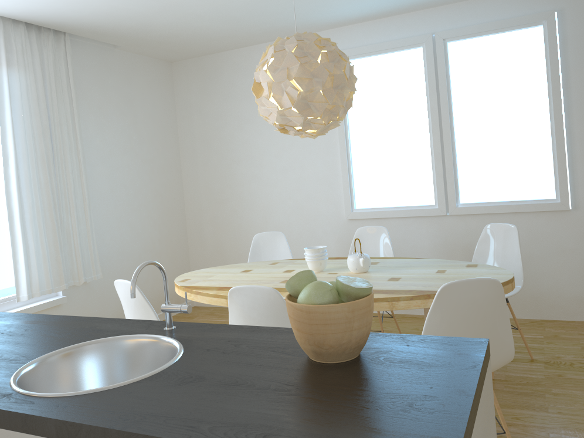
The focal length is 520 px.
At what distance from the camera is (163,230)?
17.8ft

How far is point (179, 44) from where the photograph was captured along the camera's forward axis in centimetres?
490

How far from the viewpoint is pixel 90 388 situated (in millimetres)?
1470

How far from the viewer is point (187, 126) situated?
5616mm

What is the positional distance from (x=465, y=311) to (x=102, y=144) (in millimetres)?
3692

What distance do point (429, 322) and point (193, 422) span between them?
1.39m

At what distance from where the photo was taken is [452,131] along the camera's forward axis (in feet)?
14.5

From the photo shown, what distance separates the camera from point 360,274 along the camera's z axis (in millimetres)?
3203

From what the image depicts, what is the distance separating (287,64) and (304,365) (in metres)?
2.06

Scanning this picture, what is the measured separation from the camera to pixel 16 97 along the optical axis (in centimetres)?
386

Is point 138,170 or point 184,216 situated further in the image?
point 184,216

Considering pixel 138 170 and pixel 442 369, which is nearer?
pixel 442 369

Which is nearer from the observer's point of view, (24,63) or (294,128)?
(294,128)

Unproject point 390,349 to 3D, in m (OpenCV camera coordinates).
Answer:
(0.23, 0.30, 1.22)

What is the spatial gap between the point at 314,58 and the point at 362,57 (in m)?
2.01

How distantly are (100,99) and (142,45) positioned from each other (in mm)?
654

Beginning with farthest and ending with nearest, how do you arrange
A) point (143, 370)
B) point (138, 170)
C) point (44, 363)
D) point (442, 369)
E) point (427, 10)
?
1. point (138, 170)
2. point (427, 10)
3. point (143, 370)
4. point (44, 363)
5. point (442, 369)

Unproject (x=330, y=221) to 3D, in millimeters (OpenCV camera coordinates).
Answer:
(371, 21, 5029)

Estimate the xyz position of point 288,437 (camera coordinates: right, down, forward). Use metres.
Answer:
(-0.01, 0.35, 0.87)

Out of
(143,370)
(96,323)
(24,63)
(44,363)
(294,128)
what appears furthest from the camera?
(24,63)

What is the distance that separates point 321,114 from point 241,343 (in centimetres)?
185

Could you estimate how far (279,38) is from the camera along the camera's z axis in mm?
3104

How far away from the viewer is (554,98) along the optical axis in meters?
4.04
